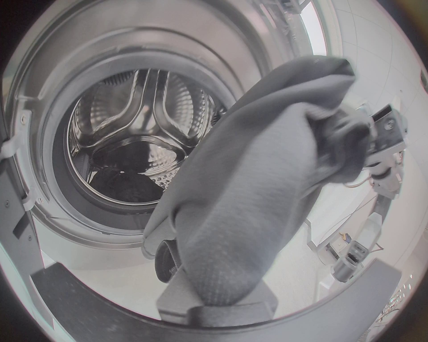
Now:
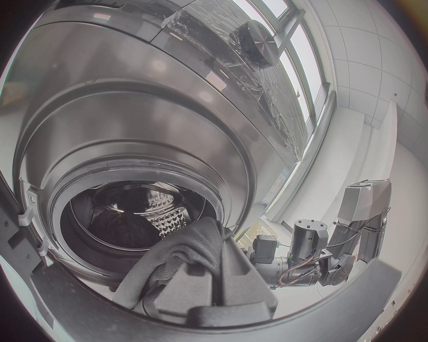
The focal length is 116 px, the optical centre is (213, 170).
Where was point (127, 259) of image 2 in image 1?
[131, 215]
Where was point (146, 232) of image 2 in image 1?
[149, 187]
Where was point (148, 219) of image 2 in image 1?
[150, 178]
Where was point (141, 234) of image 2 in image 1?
[145, 189]
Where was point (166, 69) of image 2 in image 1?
out of view
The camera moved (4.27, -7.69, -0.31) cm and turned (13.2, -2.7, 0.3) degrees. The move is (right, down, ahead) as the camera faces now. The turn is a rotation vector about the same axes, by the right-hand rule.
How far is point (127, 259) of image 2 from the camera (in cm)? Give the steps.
In image 1: (131, 215)
Lens distortion: too large to triangulate
Depth by eye ≈ 21.6 cm
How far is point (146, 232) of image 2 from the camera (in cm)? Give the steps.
In image 1: (149, 187)
Lens distortion: too large to triangulate
Depth by eye ≈ 34.2 cm
